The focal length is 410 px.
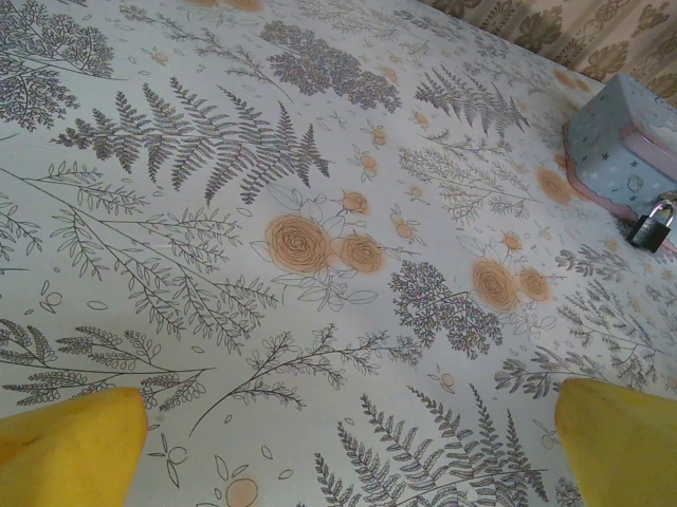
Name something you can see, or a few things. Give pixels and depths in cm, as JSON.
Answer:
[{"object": "box", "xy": [624, 148], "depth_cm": 37.5}, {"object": "padlock", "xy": [651, 224], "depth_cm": 39.8}]

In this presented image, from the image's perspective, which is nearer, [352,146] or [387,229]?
[387,229]

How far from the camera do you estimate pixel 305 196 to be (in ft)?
0.863

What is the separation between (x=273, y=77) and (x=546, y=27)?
1.490 ft

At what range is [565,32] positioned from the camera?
570 millimetres

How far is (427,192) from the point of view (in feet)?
1.038

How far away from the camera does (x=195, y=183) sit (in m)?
0.234

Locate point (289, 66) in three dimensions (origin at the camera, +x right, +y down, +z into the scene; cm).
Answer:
(-4.2, -15.0, 32.6)

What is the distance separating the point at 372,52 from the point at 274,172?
204 mm

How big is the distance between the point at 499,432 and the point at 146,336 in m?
0.195

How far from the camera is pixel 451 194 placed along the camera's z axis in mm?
328

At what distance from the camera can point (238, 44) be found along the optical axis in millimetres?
314

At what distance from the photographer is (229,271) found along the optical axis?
0.704 ft

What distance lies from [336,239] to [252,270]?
0.060 m

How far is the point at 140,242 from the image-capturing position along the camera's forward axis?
0.665 feet

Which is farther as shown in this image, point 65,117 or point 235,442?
point 65,117

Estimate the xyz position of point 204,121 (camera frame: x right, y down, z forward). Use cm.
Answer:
(-8.7, -8.4, 26.0)
